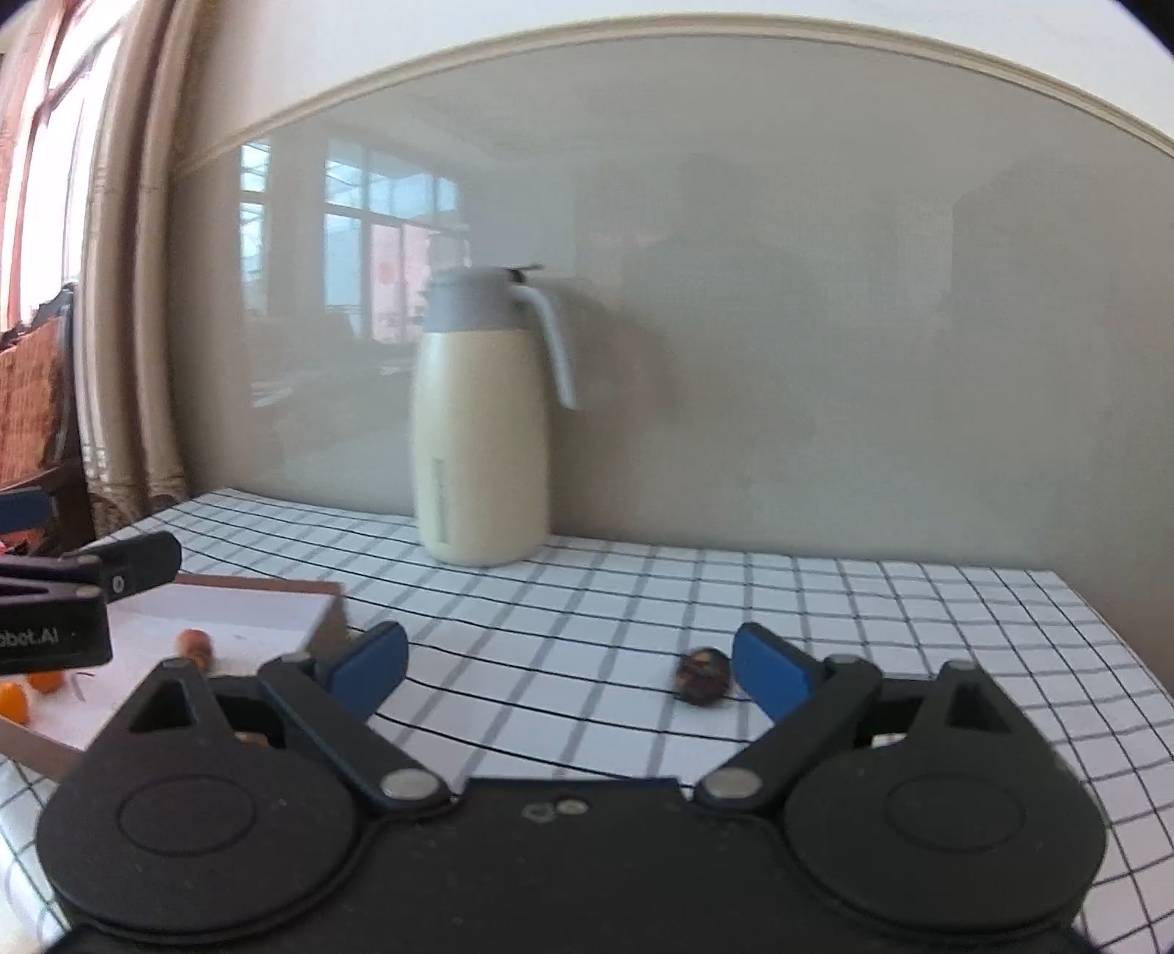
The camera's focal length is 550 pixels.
the jug est. width:
12.4 centimetres
direct distance the orange fruits at [193, 644]–the white tray at [243, 613]:
6.8 centimetres
the jug/the checked tablecloth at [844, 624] closer to camera:
the checked tablecloth
3D dist the jug at [481, 426] to the checked tablecloth:
35.1 centimetres
